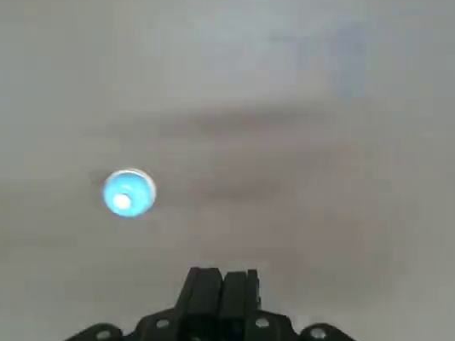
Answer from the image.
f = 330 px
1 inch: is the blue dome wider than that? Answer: yep
